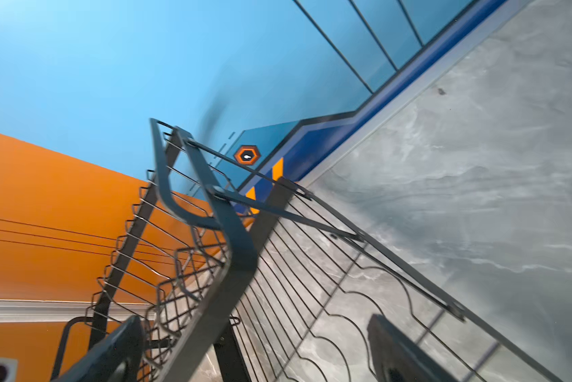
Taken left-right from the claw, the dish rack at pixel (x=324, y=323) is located 93 mm to the right.
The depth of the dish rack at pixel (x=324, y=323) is 312 mm.
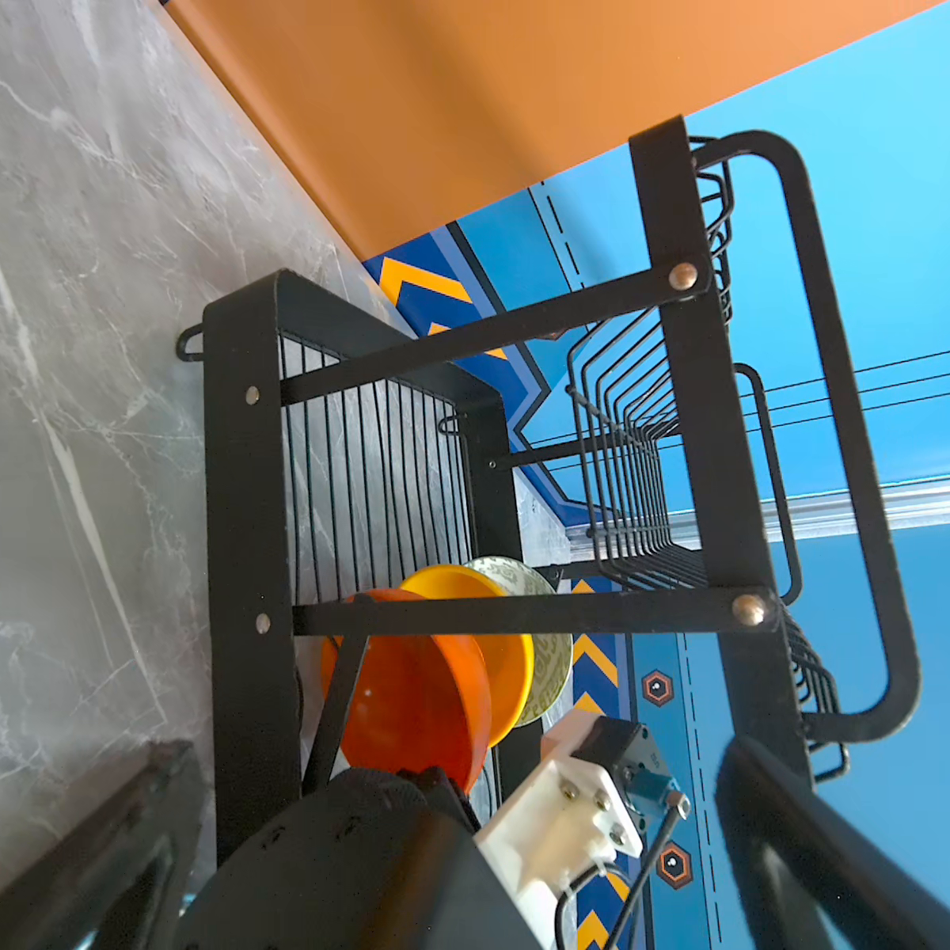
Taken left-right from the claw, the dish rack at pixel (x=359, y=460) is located 79 mm to the left.
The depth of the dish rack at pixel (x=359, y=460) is 393 mm.
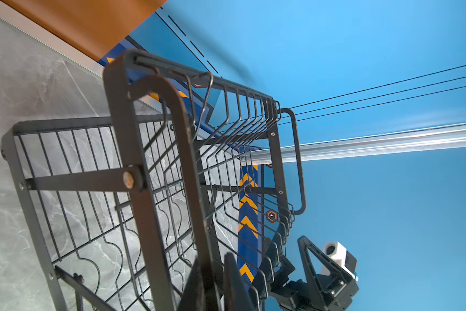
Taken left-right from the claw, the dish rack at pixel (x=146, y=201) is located 33 mm to the left.
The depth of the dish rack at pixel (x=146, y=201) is 88 mm.
